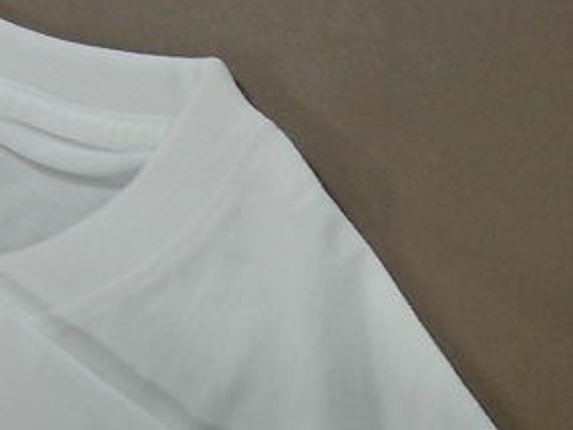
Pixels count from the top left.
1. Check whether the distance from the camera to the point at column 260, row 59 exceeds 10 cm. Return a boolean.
true
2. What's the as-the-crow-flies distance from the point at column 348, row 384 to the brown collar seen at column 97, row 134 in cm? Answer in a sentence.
I'd need a view that shows the brown collar, and this one doesn't.
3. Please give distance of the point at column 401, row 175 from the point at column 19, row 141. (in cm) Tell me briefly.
11.0 cm
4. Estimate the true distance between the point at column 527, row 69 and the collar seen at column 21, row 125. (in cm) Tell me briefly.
Around 14.2 cm, point to point.
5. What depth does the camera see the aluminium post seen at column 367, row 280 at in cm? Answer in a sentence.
No aluminium post in view, so I can't say.
